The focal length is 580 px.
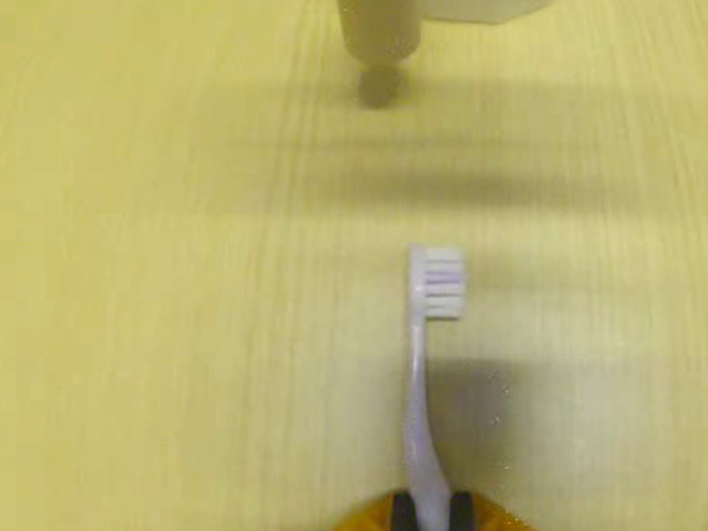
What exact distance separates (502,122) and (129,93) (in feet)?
0.426

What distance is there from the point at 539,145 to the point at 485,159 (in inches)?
0.68

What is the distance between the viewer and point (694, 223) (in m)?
0.144

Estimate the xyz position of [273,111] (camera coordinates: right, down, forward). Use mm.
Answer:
(-26, -55, 173)

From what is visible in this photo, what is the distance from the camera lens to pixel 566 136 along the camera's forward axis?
157 millimetres

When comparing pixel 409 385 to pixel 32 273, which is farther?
pixel 32 273

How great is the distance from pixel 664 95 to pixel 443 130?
0.250 feet

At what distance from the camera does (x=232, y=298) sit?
0.157 metres

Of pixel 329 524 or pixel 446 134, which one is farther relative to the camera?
pixel 446 134

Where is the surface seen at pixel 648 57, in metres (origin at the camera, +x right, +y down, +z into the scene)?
(0.098, -0.081, 0.161)

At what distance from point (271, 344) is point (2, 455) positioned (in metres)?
0.107

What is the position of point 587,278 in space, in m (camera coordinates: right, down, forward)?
(0.063, 0.004, 0.145)

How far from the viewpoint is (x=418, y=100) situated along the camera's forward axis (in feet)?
0.548

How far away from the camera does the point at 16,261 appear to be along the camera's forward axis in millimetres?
171

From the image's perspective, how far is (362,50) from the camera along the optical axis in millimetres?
147

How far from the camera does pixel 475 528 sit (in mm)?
119

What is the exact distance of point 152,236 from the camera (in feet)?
0.545

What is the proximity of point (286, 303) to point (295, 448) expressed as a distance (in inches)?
1.76

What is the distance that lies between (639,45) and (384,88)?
0.299ft

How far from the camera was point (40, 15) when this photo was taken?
0.209 meters
